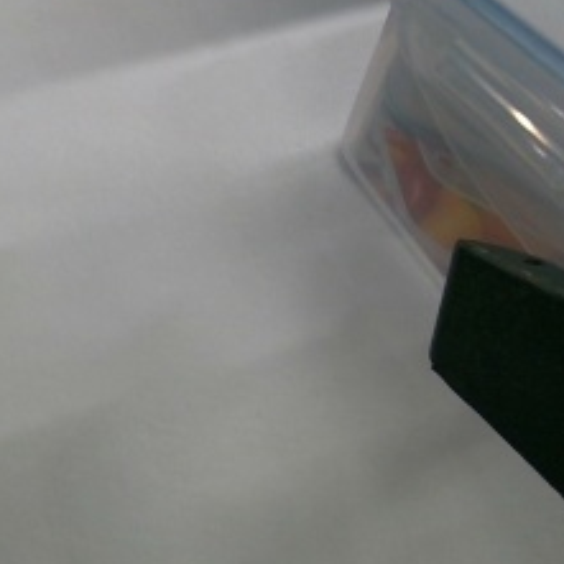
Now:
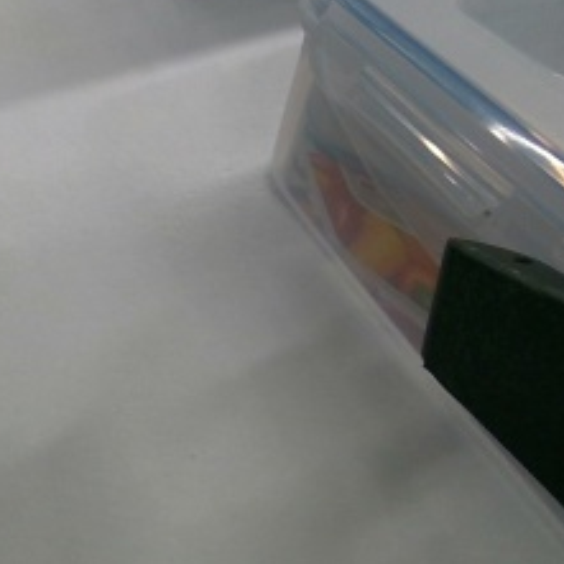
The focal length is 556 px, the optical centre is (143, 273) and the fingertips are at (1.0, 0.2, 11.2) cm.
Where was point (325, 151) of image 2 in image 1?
[402, 127]
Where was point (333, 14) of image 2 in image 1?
out of view
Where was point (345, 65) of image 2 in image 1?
[435, 38]
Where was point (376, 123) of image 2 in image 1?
[463, 97]
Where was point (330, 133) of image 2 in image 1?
[410, 108]
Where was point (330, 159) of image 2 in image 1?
[407, 134]
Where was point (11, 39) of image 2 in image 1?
[89, 12]
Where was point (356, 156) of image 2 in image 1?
[436, 131]
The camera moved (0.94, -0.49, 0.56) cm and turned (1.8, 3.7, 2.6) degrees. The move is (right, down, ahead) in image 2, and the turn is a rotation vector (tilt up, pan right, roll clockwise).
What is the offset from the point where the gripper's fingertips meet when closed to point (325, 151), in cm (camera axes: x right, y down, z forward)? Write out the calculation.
Same point in image 1: (402, 127)
Lens distortion: small
Corrected for the turn = (402, 127) rotated by (-1.8, -3.7, -2.6) degrees = (352, 139)
Parallax in x = 352 − 325 = 27 px
Pixels from centre = 352 − 143 = 209 px
Depth = (focal length × move right − pixels from centre × move ahead) / parallax = (556 × 0.94 − 209 × 0.56) / 27 = (522.64 − 117.04) / 27 = 405.6 / 27 = 15.0 cm
Right of the camera = (x − centre x) × depth / focal length = (325 − 143) × 15.0 / 556 = 4.9 cm
Down from the camera = (y − centre y) × depth / focal length = (151 − 273) × 15.0 / 556 = -3.3 cm
From the fingertips = (right, down, depth) − fingertips = (4.9, -3.3, 15.0) − (1.0, 0.2, 11.2) = (3.9, -3.5, 3.8) cm
Between the fingers? no
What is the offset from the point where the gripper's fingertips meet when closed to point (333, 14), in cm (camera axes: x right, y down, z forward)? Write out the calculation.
Same point in image 1: out of view, so can't triangulate
Depth ≈ 11.9 cm
Right of the camera = (x − centre x) × depth / focal length = (333 − 143) × 11.9 / 556 = 4.1 cm
Down from the camera = (y − centre y) × depth / focal length = (14 − 273) × 11.9 / 556 = -5.5 cm
From the fingertips = (right, down, depth) − fingertips = (4.1, -5.5, 11.9) − (1.0, 0.2, 11.2) = (3.1, -5.7, 0.7) cm
Between the fingers? no
